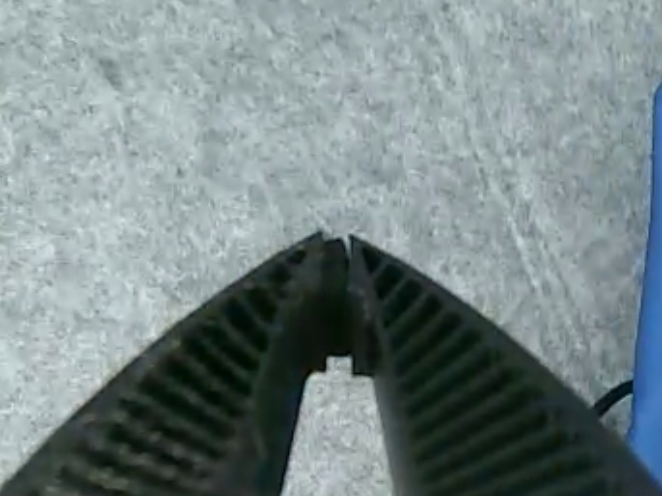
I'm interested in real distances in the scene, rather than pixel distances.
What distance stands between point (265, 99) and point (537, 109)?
8.4cm

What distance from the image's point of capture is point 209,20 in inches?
10.57

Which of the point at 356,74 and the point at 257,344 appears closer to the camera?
the point at 257,344

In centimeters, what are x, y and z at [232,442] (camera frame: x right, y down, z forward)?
(-1.0, 2.1, 9.7)

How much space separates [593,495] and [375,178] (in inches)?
7.51

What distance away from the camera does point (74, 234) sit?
0.963 ft

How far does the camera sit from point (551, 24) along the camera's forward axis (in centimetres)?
25.3

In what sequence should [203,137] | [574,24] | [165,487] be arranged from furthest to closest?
[203,137], [574,24], [165,487]

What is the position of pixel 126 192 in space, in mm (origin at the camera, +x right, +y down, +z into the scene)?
(-66, -18, 287)

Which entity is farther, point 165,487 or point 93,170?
point 93,170

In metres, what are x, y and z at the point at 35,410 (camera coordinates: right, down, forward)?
(-0.101, 0.055, 0.312)

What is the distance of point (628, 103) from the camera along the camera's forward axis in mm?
255

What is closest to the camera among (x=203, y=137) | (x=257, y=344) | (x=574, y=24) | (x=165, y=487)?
(x=165, y=487)

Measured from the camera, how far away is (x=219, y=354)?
109 mm

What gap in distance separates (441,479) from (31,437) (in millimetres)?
254

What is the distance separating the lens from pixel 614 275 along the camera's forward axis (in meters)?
0.268

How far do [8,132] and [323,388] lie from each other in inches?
5.22

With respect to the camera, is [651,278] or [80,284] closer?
[651,278]

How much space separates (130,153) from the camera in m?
0.284

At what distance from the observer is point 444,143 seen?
26.6 cm

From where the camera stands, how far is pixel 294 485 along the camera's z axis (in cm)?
30.3

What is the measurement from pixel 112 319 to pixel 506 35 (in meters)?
0.158
